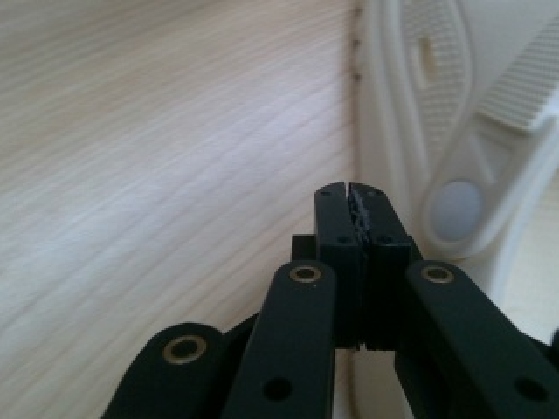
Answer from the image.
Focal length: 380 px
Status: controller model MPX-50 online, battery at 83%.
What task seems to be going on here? A robotic gripper with its fingers closed seems to be approaching or handling a white, shoe-like object on a wooden surface.
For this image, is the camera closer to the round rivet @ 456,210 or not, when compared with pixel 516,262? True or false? True.
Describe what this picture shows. A black gripper with closed jaws is held over a light wood-grain surface, next to a white, shoe-like object with textured patches and a round grey spot.
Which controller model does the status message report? The status message reports controller model MPX-50.
